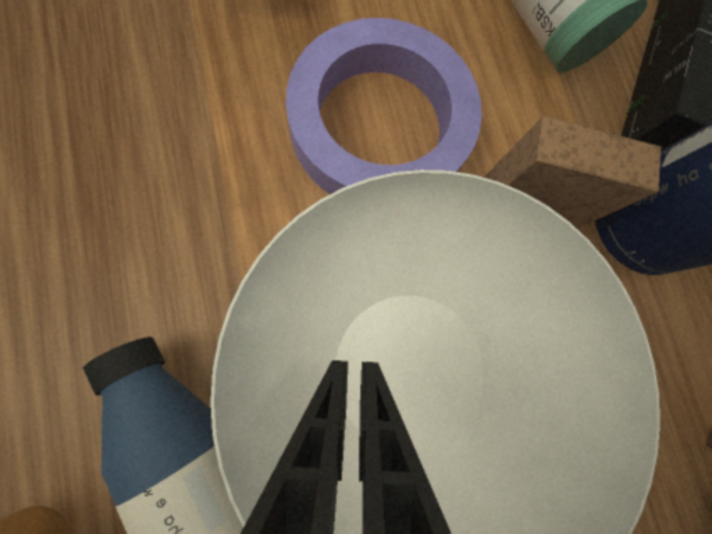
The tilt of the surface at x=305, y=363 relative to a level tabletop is 38 degrees.
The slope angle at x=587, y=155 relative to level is 0 degrees.
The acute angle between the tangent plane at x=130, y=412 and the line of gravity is 69 degrees.
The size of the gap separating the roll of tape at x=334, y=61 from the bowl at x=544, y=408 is 1.7 centimeters.
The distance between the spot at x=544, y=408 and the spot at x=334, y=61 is 21.7 centimeters.
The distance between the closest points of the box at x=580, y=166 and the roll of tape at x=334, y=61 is 1.6 centimeters.
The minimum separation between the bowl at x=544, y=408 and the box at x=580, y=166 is 1.2 centimeters.
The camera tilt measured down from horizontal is 78 degrees.
